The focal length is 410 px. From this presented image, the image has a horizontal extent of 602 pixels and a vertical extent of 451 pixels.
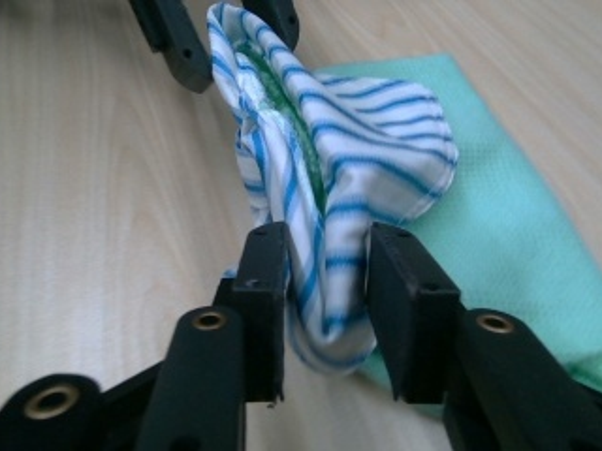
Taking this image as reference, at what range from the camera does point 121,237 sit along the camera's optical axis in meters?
0.171

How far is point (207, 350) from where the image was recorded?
0.061 m

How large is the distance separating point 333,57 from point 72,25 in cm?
17.5

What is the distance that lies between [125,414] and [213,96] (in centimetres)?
19.4

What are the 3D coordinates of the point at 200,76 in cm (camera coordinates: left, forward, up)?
(3.5, 14.1, 5.2)

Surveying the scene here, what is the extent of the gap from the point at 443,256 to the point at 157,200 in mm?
127

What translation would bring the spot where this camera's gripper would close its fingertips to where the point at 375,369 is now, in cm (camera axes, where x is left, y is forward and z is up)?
(-2.0, 2.7, -4.2)

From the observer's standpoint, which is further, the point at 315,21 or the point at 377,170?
the point at 315,21

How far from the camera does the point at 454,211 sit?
185 mm

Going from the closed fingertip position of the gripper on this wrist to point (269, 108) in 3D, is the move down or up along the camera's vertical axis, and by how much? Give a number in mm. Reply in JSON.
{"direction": "up", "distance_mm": 41}

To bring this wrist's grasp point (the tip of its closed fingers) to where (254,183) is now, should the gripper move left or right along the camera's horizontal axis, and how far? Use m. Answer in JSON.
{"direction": "left", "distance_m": 0.020}

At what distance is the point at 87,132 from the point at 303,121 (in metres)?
0.145

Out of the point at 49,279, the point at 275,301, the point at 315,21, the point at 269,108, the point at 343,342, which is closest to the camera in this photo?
the point at 275,301

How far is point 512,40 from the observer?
270 mm

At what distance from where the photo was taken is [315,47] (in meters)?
0.256

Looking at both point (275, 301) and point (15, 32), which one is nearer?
point (275, 301)

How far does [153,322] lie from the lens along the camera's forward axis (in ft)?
0.492

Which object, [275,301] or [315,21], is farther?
[315,21]

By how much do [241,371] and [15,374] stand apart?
0.124m

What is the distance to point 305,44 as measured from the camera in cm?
25.8

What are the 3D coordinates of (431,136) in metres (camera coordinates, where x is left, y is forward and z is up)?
(-0.044, 0.140, 0.030)

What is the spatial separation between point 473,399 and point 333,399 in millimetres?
80

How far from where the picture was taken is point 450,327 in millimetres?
72

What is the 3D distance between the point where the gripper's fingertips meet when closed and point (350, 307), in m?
0.023

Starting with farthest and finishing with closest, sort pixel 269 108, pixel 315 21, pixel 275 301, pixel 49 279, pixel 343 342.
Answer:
pixel 315 21, pixel 49 279, pixel 269 108, pixel 343 342, pixel 275 301

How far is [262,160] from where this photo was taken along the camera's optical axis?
117mm

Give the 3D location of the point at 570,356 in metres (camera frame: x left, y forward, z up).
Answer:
(-0.098, 0.151, -0.048)
